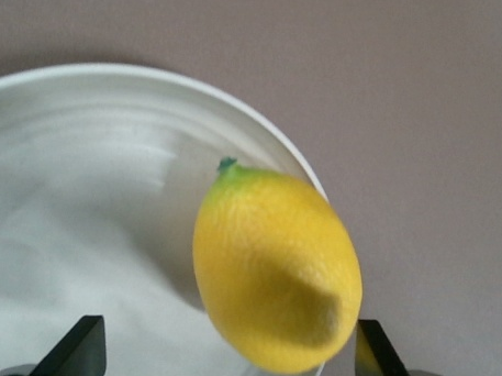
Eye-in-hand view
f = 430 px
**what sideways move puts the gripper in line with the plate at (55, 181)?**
6.3 cm left

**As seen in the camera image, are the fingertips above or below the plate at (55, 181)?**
below

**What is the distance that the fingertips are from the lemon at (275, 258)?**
around 4.7 cm

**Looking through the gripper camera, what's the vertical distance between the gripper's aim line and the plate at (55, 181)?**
6.2 cm up

